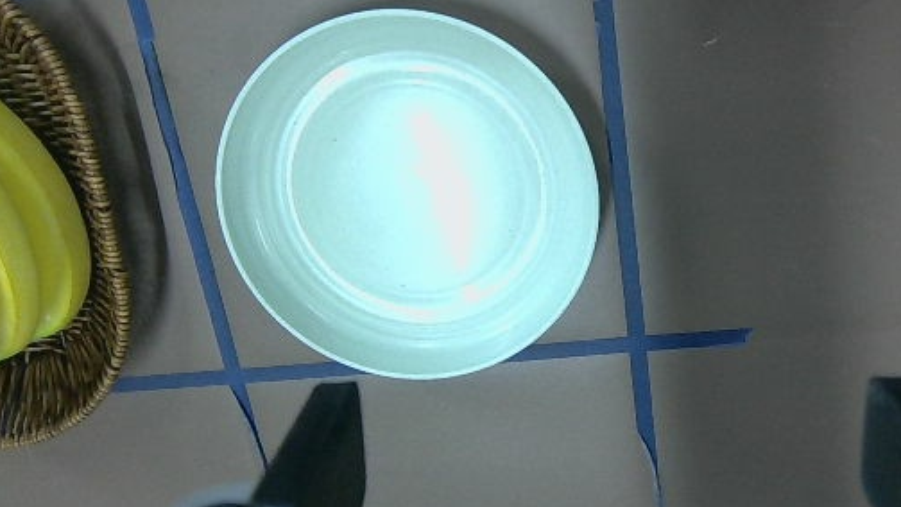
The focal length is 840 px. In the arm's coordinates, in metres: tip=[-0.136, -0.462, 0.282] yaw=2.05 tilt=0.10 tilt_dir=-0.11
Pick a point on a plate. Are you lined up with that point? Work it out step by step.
Plate: at (407, 176)
Going straight down, the gripper lands at: (617, 112)
Offset right in the image ≈ -0.110 m
Offset up in the image ≈ -0.032 m
Image right, in the arm's axes = (cos(yaw), sin(yaw)) = (cos(2.05), sin(2.05)) = (-0.461, 0.887)
Image up, in the arm's axes = (-sin(yaw), cos(yaw)) = (-0.887, -0.461)
Move = offset right · image right + offset up · image up = -0.110 · (-0.461, 0.887) + (-0.032) · (-0.887, -0.461) = (0.079, -0.083) m
Target = tip + move = (-0.136, -0.462) + (0.079, -0.083) = (-0.057, -0.545) m
Length of the move = √(0.079² + (-0.083)²) = 0.115 m
Lined up (within 0.02 m)? 0.115 ≥ 0.02, so no
